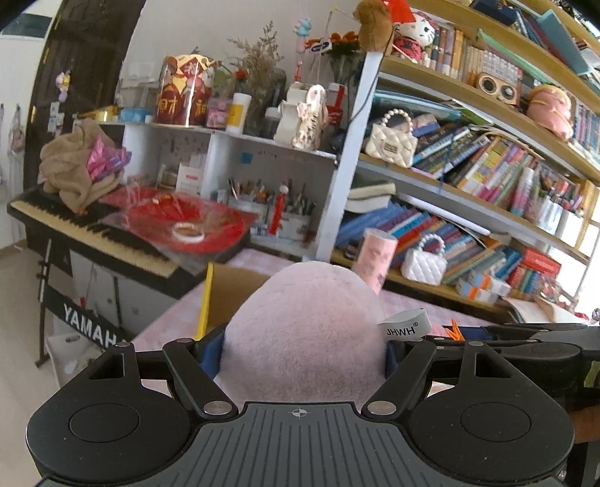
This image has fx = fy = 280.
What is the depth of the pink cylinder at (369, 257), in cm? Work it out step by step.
Real size: about 8.1 cm
Edges: (358, 254), (390, 265)
Size in the image = sqrt((390 - 358)^2 + (265 - 254)^2) = 34 px
Depth = focal length * real size / size in the image = 280 * 8.1 / 34 = 66.7 cm
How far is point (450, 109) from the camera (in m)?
0.587
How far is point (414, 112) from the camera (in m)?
0.651
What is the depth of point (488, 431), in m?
0.043
